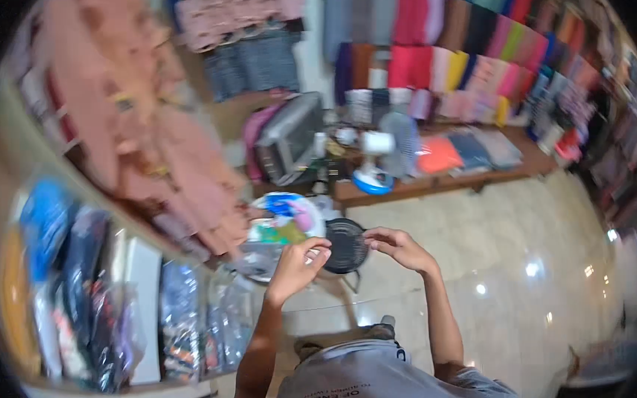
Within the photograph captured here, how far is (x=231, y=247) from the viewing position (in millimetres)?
918

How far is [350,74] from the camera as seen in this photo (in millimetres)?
1246

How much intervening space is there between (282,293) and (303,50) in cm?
103.3

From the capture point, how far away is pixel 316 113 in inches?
47.82

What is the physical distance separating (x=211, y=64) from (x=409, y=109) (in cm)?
122.1

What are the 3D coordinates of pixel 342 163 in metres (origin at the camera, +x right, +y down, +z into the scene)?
(0.150, -0.226, 1.435)

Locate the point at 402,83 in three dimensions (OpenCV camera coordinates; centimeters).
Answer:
(53.4, -74.0, 126.1)

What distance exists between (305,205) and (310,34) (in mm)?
845

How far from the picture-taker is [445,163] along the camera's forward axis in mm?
1414

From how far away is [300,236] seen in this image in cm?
100.6

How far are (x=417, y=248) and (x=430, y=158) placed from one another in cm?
125.2

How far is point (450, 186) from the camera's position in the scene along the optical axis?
5.051ft

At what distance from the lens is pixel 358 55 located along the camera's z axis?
3.651 ft

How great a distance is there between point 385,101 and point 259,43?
869 millimetres

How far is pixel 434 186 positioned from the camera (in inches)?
61.07

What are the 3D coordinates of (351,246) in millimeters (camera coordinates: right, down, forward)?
(154, 221, 1038)

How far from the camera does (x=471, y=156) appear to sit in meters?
1.372

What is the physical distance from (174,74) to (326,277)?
1.443m
